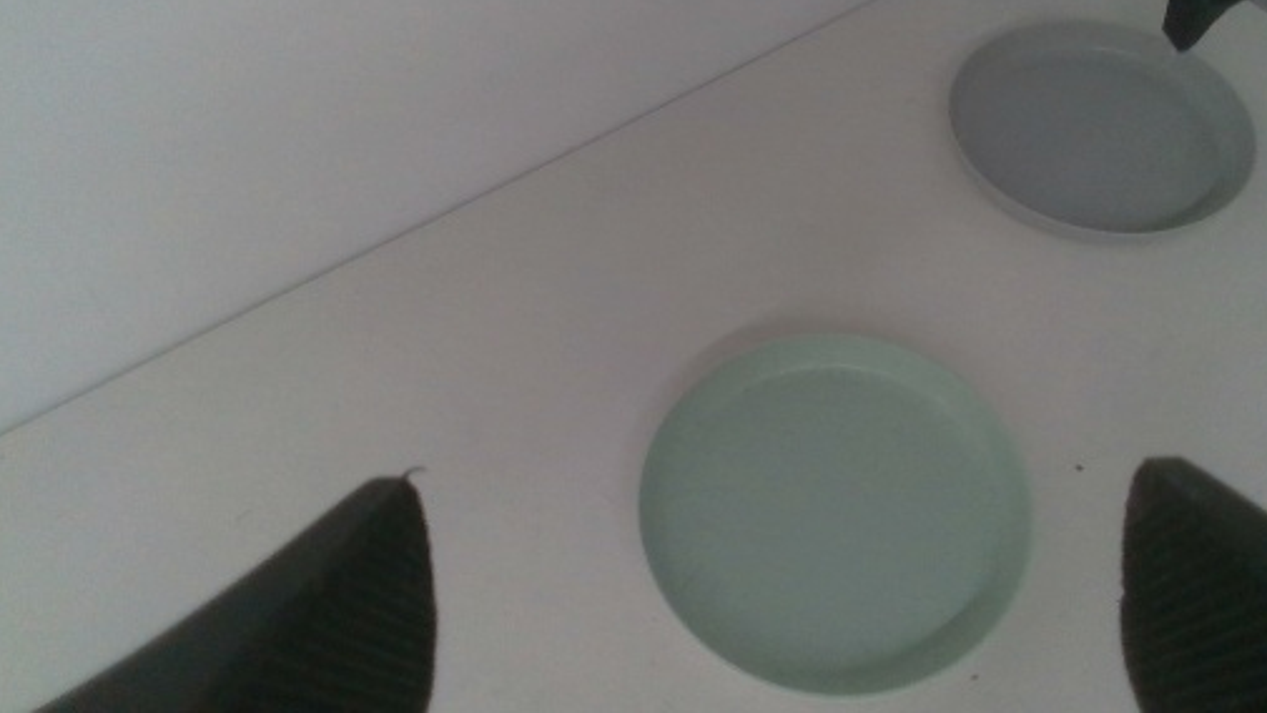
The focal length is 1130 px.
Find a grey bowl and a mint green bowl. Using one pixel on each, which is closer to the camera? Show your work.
Grey bowl: at (1105, 129), depth: about 73.2 cm
Mint green bowl: at (834, 505), depth: about 56.6 cm
Compare the depths: 56.6 < 73.2
Closer: mint green bowl
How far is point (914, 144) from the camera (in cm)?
73.9
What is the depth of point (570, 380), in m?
0.625
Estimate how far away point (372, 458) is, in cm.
59.3
